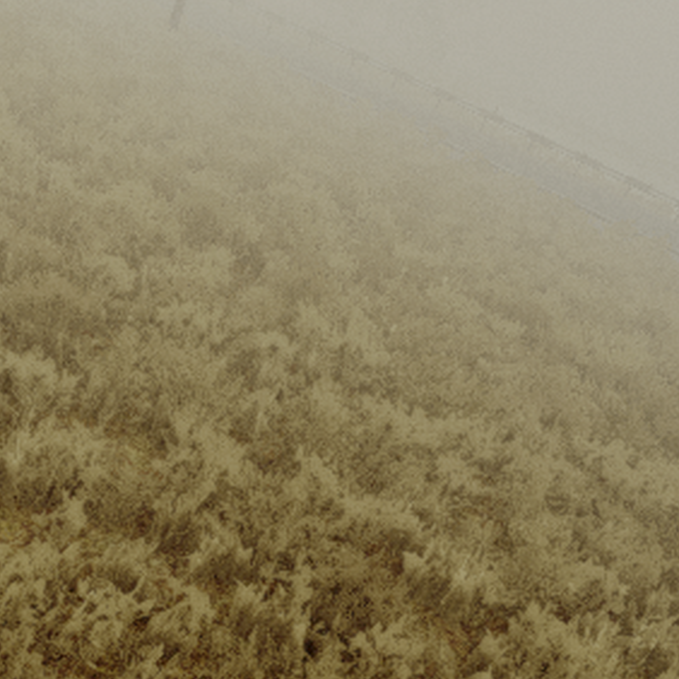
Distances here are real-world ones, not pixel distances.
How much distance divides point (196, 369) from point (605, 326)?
337 inches

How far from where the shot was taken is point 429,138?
2225 centimetres

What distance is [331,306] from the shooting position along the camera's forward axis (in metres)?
8.15

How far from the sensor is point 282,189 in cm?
1090

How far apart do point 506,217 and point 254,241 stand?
28.6 feet

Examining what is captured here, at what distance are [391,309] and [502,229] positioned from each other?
7.13 metres

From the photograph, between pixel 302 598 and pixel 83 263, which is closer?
pixel 302 598

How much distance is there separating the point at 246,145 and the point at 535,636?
33.5 feet

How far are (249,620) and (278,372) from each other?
104 inches

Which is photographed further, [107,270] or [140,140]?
[140,140]

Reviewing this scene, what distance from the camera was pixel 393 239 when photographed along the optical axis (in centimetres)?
1123

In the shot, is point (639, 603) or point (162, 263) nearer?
point (639, 603)

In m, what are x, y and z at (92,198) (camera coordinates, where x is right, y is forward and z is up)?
(-2.55, 7.64, 1.45)

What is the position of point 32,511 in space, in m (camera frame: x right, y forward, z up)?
(-1.87, 4.50, -1.04)

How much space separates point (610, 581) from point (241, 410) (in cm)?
293

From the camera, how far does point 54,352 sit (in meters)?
5.84

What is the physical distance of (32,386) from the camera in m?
5.05

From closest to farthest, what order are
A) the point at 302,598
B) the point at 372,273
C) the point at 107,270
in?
the point at 302,598
the point at 107,270
the point at 372,273

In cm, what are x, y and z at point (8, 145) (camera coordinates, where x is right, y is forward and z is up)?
(-396, 877, 232)

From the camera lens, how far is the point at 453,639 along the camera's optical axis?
5225 mm

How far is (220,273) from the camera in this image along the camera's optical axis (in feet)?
24.1

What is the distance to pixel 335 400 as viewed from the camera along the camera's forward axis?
642 cm

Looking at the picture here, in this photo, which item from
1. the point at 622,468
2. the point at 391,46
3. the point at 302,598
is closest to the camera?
the point at 302,598
